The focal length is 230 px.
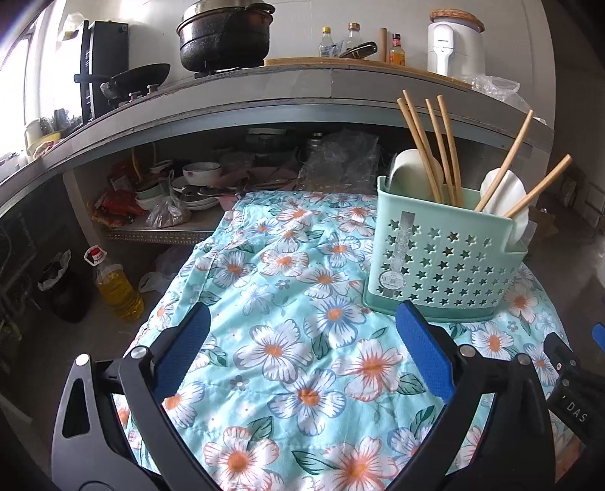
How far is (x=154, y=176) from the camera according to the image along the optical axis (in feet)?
2.756

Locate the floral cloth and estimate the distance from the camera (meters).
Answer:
(303, 340), 0.223 meters

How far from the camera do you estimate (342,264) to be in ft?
1.044

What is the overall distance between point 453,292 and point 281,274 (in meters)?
0.210

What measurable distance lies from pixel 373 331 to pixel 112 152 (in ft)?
2.488

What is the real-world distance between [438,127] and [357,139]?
446 mm

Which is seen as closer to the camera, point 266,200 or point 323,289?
point 323,289

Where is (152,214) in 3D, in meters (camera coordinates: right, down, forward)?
(-0.540, -0.092, 0.697)

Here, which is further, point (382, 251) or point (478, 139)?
point (478, 139)

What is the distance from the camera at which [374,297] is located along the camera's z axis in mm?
252

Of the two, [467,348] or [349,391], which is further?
[349,391]

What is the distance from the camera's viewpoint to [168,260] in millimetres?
1007

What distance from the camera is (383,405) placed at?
6.41 inches

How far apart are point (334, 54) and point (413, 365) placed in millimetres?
871

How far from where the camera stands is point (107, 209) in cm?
68.5

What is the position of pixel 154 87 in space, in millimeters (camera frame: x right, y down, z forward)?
(-421, -431, 445)

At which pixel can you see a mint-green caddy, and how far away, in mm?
(446, 261), 190 mm

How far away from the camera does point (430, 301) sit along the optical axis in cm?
22.1

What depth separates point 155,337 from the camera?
223 mm
